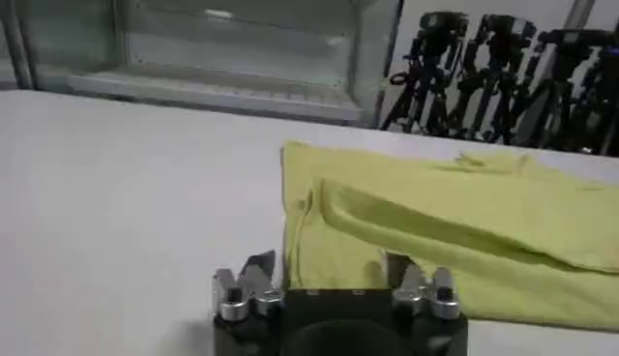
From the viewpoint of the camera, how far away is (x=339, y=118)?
1028mm

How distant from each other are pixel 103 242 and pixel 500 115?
4.849ft

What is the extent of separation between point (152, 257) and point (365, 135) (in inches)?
16.39

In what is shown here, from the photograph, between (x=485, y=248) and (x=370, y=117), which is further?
(x=370, y=117)

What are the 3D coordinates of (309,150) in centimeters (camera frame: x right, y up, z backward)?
(-0.2, 4.4, -44.2)

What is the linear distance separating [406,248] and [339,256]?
0.062 meters

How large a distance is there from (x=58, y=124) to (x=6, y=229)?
250 mm

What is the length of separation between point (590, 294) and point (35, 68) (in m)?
1.180

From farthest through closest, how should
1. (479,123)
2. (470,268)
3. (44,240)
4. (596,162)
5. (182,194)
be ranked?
(479,123)
(596,162)
(182,194)
(470,268)
(44,240)

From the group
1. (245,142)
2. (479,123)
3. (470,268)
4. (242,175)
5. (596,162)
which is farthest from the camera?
(479,123)

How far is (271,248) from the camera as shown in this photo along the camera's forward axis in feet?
0.799

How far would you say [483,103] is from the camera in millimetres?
1202

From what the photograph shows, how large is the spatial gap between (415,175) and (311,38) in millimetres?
1066

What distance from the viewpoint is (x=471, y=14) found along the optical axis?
1496mm

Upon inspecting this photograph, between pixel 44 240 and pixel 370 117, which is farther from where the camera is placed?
pixel 370 117

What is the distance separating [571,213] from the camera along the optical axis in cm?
37.5

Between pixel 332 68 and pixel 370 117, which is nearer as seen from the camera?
pixel 370 117

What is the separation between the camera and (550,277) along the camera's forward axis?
24.8 cm

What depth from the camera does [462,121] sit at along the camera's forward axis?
1.232m

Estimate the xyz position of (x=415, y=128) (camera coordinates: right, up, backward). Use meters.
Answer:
(0.385, 0.198, -1.172)

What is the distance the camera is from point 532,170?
49.8 centimetres

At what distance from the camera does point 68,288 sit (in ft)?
0.606

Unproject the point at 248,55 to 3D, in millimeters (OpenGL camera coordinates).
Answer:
(-256, 518, -1305)
